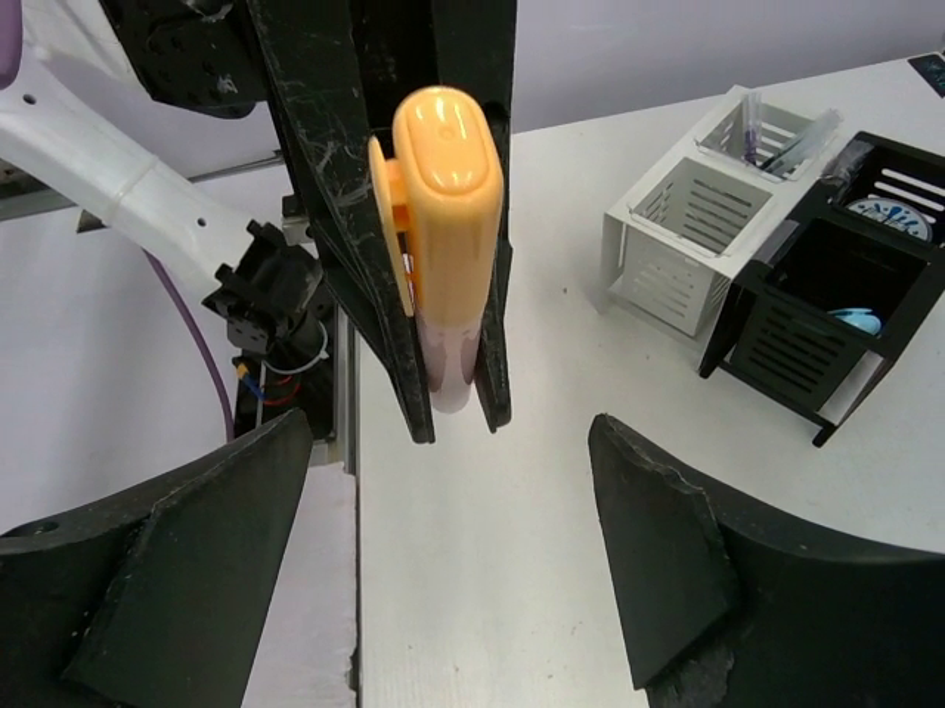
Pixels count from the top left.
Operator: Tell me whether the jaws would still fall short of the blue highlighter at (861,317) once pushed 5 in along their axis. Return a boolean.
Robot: True
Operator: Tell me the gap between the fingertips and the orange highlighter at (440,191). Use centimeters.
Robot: 8.0 cm.
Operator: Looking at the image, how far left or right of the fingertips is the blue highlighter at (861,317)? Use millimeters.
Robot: Right 253 mm.
